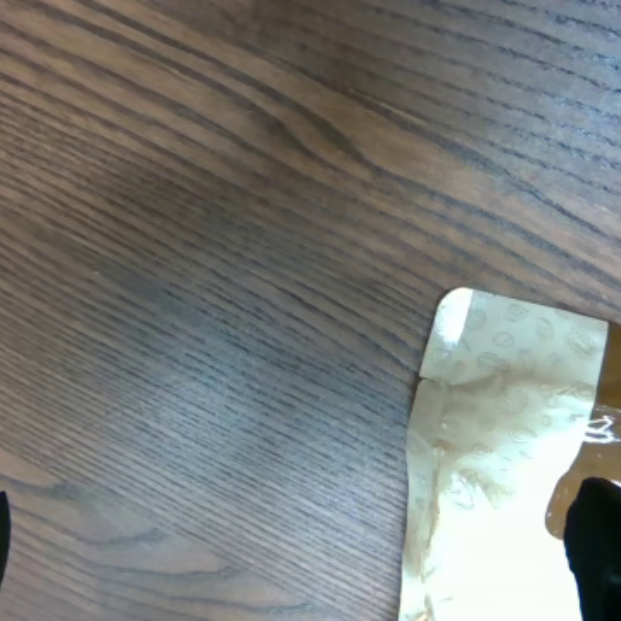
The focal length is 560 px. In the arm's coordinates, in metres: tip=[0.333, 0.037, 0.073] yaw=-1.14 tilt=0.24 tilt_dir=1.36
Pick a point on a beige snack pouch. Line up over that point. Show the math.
Beige snack pouch: pixel (563, 399)
Where the gripper would land: (316, 340)
Gap right in the picture ≈ 0.071 m
Gap up in the picture ≈ -0.010 m
Picture right, in the arm's axes = (cos(yaw), sin(yaw)) = (cos(-1.14), sin(-1.14)) = (0.418, -0.909)
Picture up, in the arm's axes = (-sin(yaw), cos(yaw)) = (0.909, 0.418)
Move = gap right * picture right + gap up * picture up = 0.071 * (0.418, -0.909) + (-0.010) * (0.909, 0.418) = (0.021, -0.069) m
Target = tip + move = (0.333, 0.037) + (0.021, -0.069) = (0.354, -0.032) m
Distance to move = sqrt(0.021^2 + (-0.069)^2) = 0.072 m
Lined up to begin with (within 0.02 m)? 0.072 >= 0.02, so no
